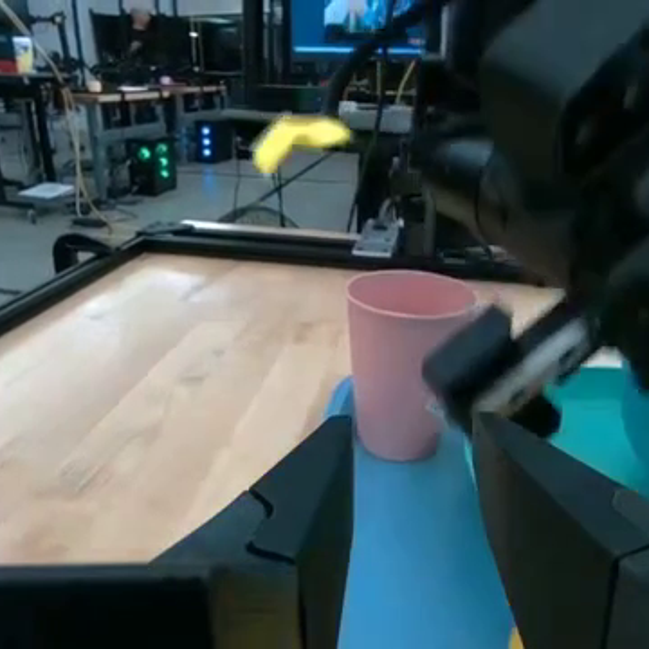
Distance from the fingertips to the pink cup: 241 millimeters.
